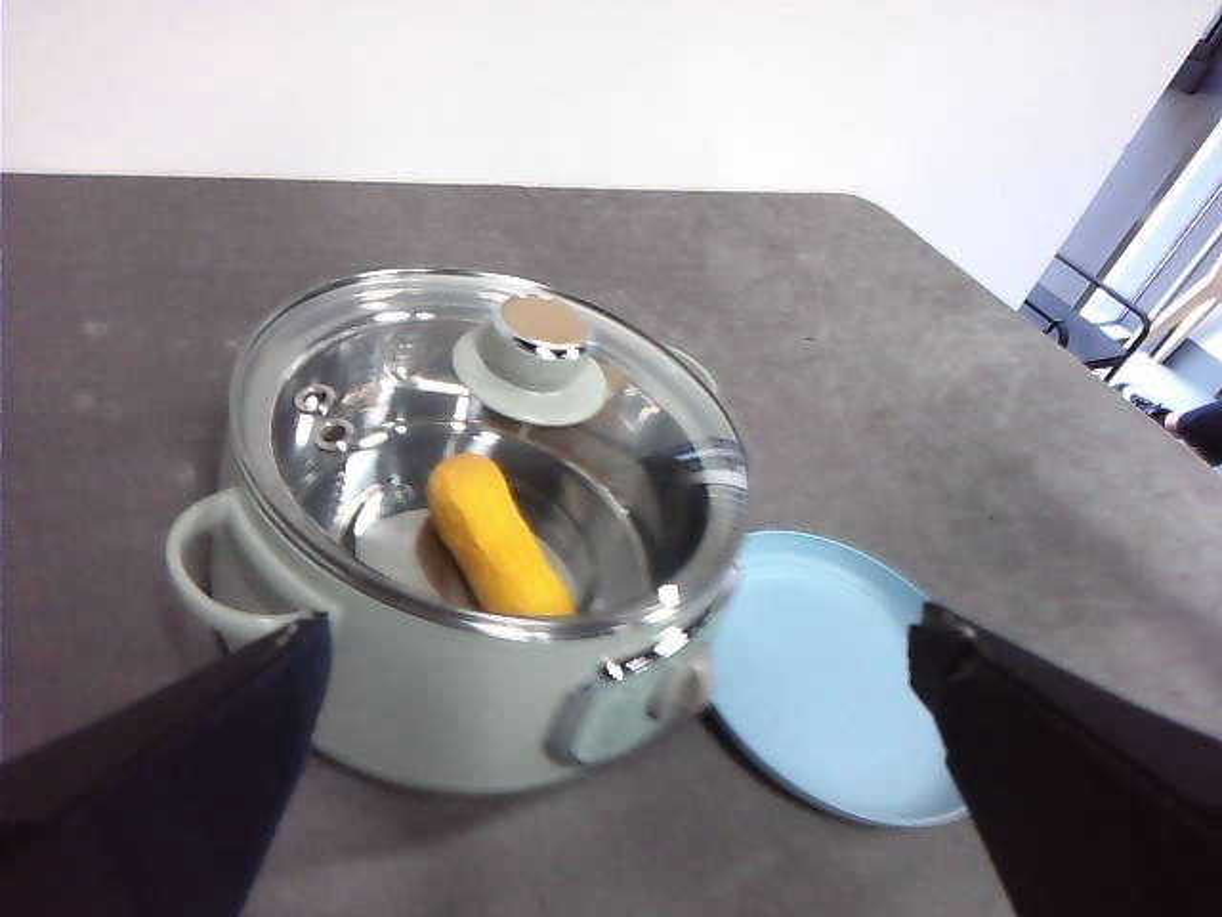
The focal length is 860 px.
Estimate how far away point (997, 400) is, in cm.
86.5
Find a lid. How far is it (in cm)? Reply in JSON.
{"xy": [384, 373], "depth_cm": 44.8}
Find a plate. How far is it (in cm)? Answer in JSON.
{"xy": [812, 696], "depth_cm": 50.4}
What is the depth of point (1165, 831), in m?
0.08
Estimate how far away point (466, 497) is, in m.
0.43
